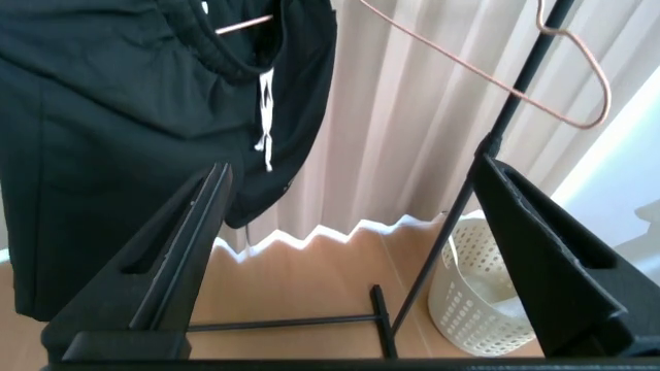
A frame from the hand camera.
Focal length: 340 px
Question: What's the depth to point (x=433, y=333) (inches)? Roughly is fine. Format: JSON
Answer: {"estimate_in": 47}

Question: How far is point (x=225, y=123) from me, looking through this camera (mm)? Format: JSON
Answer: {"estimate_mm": 465}

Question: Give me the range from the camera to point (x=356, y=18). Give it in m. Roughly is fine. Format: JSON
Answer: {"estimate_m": 0.86}

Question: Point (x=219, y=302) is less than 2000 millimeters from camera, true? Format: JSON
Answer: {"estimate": true}

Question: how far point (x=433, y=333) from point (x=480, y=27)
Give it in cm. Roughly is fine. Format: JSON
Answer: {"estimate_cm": 99}

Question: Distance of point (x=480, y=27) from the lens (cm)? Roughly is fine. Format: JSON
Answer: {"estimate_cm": 94}

